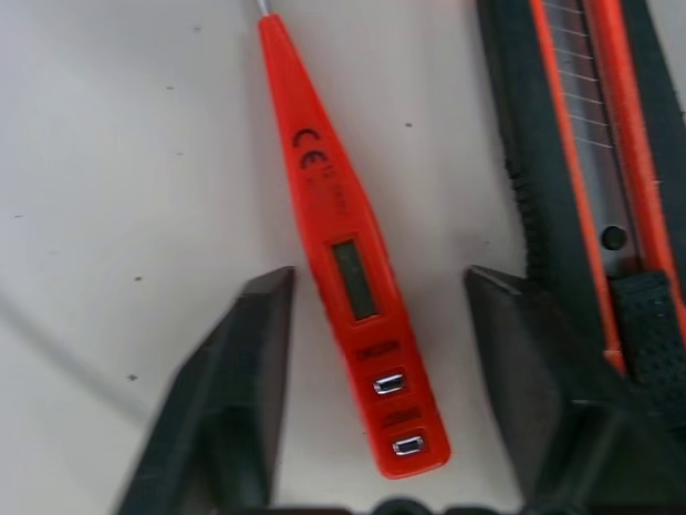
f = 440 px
how far away is the surface at (614, 72) from the camera in this shot
Answer:
Approximately 8.6 cm.
The surface at (20, 277) and the slim red tester screwdriver at pixel (351, 270): distance?
Answer:
Straight line: 7.7 cm.
Give me the range from the camera to the slim red tester screwdriver at pixel (351, 270).
Answer:
The camera is 8.9 cm from the slim red tester screwdriver at pixel (351, 270).
I'd like the distance from the camera to the surface at (633, 78).
Answer:
It's 8.5 cm away.
